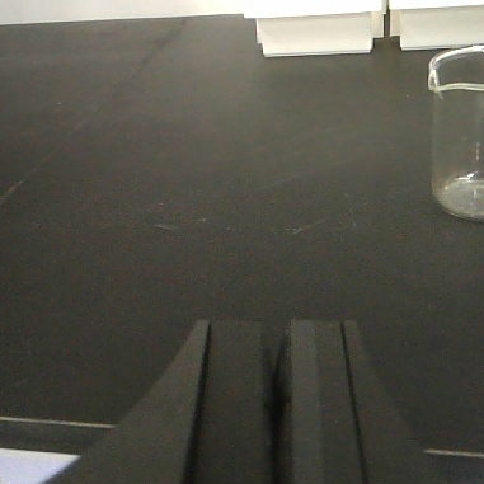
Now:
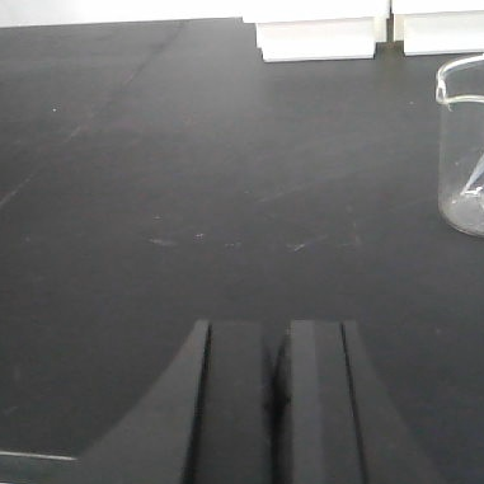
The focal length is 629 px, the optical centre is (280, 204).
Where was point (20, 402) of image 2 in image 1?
[32, 373]
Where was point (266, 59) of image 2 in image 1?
[266, 54]
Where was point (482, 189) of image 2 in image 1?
[473, 176]
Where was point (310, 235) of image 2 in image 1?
[308, 220]
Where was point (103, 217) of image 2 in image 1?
[108, 204]
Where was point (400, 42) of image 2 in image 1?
[397, 37]
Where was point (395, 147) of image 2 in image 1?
[391, 138]
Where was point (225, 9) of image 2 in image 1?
[227, 6]
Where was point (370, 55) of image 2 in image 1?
[367, 50]
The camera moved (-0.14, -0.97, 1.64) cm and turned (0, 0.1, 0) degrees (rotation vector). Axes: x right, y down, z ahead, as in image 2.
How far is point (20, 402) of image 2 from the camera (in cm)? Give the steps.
Same point in image 1: (32, 373)
Lens distortion: small
Without the rotation = (32, 373) rotated by (0, -0.1, 0) degrees = (31, 373)
Disparity in y = 373 − 402 = -29 px
Pixels from centre = 373 − 204 = 169 px
Depth = (focal length × move down − pixels from centre × move ahead) / disparity = (629 × (-0.97) − 169 × 1.64) / (-29) = (-610.13 − 277.16) / (-29) = -887.29 / (-29) = 30.6 cm
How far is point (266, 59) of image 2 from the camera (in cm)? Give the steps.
Same point in image 1: (266, 54)
Lens distortion: small
Without the rotation = (266, 54) rotated by (0, -0.1, 0) degrees = (265, 54)
Disparity in y = 54 − 59 = -5 px, too small to triangulate
Depth ≈ 73.8 cm
